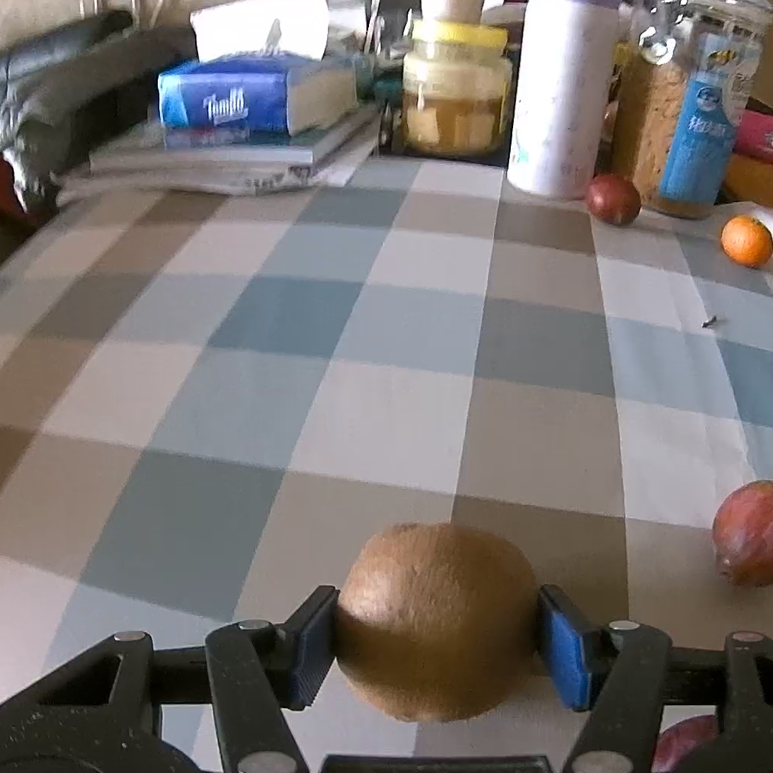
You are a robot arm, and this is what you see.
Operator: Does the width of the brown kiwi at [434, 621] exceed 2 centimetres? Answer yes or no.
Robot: yes
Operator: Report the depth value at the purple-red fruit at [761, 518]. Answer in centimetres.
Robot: 17 centimetres
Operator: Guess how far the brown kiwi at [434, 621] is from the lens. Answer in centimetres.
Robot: 12 centimetres
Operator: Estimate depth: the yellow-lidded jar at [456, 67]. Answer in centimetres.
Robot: 36 centimetres
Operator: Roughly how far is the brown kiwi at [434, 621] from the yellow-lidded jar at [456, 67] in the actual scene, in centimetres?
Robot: 41 centimetres
